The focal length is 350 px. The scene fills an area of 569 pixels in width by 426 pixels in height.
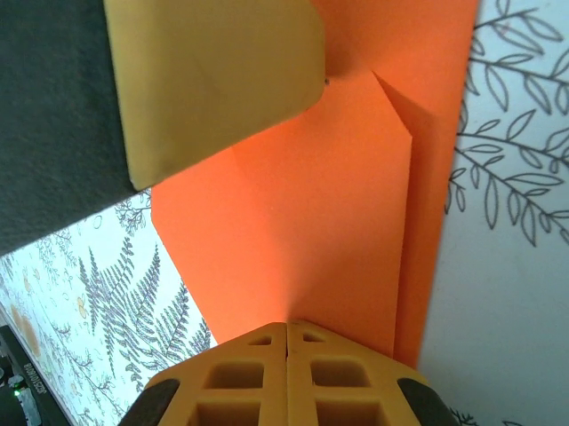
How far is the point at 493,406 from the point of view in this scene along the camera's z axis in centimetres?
6.6

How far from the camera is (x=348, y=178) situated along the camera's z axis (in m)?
0.073

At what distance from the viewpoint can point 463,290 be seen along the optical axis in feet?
0.213

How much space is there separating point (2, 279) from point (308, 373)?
1.309ft

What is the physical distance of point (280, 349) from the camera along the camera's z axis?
0.076 m

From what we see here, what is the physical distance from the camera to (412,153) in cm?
6.4

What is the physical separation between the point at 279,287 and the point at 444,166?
0.052 meters

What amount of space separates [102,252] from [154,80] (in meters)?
0.154

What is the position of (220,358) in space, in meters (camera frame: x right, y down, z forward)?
(-0.013, 0.030, 0.072)

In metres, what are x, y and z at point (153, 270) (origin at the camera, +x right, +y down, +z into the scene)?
(-0.053, 0.023, 0.140)

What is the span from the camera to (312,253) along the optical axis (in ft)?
0.273

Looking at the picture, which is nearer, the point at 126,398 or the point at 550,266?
the point at 550,266

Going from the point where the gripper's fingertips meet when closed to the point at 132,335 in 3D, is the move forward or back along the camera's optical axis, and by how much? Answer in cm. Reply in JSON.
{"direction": "forward", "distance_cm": 7.4}

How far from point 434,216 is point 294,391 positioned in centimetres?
4.0

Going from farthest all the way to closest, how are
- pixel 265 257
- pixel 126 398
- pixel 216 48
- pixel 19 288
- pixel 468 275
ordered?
pixel 19 288 > pixel 126 398 > pixel 265 257 > pixel 468 275 > pixel 216 48

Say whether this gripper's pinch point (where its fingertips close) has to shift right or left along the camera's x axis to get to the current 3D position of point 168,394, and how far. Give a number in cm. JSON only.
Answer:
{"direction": "left", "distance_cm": 2.1}

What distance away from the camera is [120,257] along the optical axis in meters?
0.158

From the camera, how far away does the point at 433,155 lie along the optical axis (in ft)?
0.205

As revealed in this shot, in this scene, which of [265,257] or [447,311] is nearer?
[447,311]

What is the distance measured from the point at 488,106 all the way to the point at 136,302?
15.3cm

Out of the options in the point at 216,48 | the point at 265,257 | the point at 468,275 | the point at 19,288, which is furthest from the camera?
the point at 19,288

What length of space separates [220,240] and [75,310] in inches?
6.52

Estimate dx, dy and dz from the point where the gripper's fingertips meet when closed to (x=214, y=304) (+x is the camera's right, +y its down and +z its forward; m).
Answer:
(-0.024, -0.003, 0.023)

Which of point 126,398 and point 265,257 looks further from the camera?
point 126,398

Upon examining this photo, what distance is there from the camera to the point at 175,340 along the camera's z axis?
14.1 cm

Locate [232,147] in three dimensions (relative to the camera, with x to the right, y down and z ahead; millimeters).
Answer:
(-14, -17, 95)

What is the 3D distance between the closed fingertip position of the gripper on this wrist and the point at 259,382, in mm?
21
